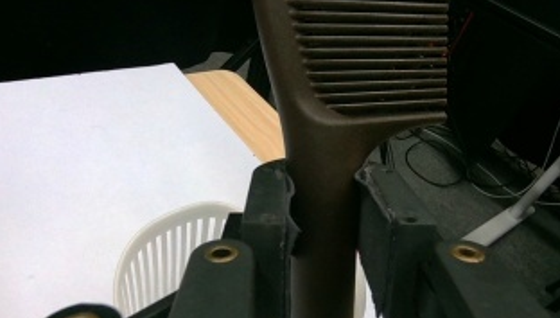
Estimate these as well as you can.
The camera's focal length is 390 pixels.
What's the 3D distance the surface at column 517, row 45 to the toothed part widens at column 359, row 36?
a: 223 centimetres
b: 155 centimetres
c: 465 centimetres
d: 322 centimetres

b

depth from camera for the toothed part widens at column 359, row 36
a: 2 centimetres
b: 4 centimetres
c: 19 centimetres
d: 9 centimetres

d

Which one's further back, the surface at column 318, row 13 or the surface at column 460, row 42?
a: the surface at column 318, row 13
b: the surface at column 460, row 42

b

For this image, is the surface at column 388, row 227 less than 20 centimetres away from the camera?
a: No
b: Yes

b

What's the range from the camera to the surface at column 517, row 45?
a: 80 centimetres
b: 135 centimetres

b

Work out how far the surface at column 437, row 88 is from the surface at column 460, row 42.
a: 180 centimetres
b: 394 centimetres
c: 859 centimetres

a

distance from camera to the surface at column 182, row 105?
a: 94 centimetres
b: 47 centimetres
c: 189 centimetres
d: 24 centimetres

b

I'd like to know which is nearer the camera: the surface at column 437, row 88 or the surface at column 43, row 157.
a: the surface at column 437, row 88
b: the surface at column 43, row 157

a

